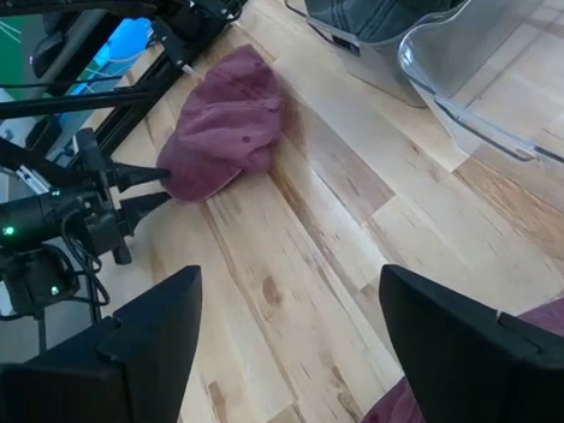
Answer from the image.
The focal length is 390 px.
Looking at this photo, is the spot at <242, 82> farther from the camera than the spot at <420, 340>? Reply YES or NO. YES
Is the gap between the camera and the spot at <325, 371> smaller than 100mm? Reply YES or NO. NO
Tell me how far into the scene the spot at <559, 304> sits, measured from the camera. Close to 196mm.
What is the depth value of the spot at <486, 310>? Close to 79mm.
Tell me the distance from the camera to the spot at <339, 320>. It's roughly 345mm from the lens.
